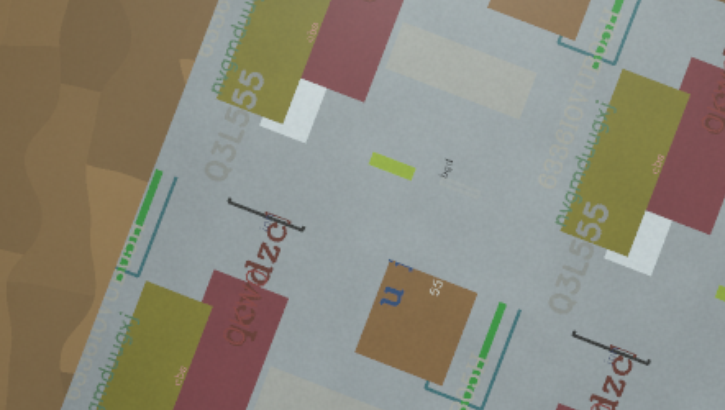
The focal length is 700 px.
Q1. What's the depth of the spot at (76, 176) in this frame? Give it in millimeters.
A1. around 165 millimeters

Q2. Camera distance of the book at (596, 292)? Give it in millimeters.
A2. around 135 millimeters

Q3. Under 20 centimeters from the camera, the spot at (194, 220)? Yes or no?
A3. yes

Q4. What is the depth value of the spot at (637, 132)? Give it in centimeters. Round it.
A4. around 13 centimeters

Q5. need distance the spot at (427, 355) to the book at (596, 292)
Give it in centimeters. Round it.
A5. around 4 centimeters

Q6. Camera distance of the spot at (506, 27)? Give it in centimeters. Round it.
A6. around 14 centimeters

